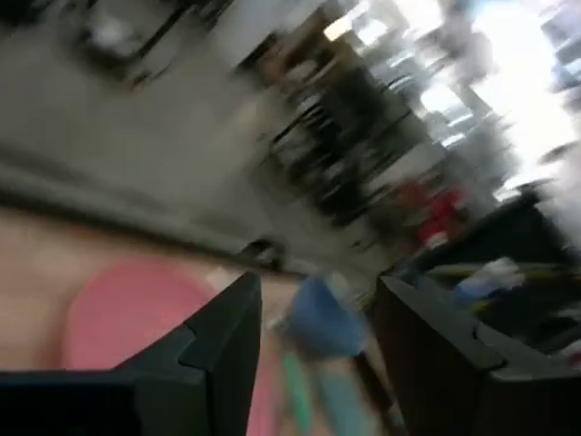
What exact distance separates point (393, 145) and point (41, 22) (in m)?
3.040

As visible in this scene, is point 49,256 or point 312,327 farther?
point 312,327

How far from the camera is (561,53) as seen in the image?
340.4 cm

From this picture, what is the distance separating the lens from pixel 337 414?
0.528m

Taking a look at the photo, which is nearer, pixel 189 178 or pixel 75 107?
pixel 75 107

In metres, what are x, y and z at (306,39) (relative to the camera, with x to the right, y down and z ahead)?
(0.155, -1.731, 3.822)

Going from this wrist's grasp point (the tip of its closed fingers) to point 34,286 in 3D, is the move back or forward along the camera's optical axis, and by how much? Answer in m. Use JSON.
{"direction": "forward", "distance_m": 0.219}

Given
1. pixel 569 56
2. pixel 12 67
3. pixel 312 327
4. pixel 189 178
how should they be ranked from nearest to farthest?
pixel 312 327
pixel 12 67
pixel 189 178
pixel 569 56

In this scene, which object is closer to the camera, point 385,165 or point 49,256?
point 49,256

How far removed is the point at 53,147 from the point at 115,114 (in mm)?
594

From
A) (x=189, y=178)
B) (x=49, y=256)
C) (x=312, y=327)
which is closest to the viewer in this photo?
(x=49, y=256)

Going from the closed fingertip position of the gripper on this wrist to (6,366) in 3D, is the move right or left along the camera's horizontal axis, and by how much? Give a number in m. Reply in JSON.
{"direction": "left", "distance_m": 0.210}

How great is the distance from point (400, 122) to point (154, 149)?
2.551 meters

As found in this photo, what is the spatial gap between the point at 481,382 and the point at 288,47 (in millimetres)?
4158

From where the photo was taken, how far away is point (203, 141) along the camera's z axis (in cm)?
286.3

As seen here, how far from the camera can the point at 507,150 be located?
3738 mm

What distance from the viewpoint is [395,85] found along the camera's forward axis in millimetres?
3844

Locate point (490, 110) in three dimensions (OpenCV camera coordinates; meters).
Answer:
(1.882, -1.007, 3.720)

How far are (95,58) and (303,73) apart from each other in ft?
6.988

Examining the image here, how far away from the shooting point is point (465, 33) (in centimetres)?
365.5

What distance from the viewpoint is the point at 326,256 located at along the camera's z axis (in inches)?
124.91

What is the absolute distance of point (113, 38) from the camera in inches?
91.39

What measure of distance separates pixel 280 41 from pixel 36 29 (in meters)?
2.302

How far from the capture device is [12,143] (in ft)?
4.828

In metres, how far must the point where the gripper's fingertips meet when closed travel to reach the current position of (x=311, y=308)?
0.504

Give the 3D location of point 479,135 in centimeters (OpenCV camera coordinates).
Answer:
(180.8, -79.2, 378.1)

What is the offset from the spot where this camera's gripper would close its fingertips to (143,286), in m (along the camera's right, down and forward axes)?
(-0.168, 0.054, 0.313)
